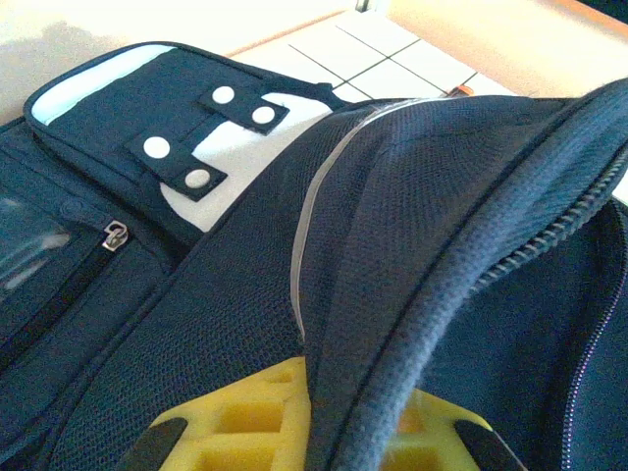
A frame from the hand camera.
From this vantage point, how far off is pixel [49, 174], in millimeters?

The depth is 212 mm.

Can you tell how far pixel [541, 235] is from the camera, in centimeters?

The camera is 7.0 cm from pixel [541, 235].

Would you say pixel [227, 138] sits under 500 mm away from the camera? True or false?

True.

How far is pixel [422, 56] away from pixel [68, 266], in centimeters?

roughly 53.2 cm

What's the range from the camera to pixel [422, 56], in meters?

I'd say 0.550 m.

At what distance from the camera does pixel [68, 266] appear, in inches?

It's roughly 7.3 in from the lens.

